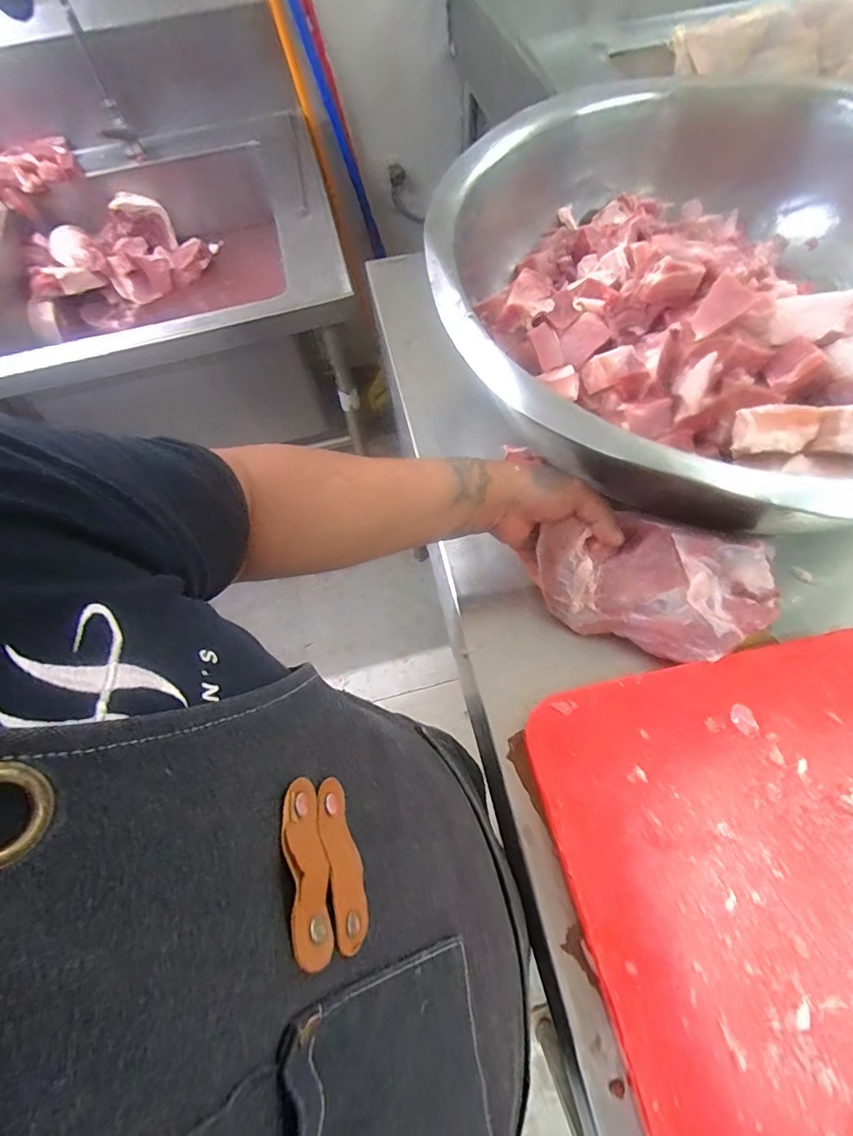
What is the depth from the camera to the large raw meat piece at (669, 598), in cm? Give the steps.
Edges: (535, 561), (778, 613)
Actual size across the line of sight ≈ 22.3 cm
Size in pixels = √((778 − 535)² + (613 − 561)²) = 249 px
Focal length ≈ 510 px
Depth = focal length × actual size ÷ size in pixels = 510 × 22.3 ÷ 249 = 45.7 cm
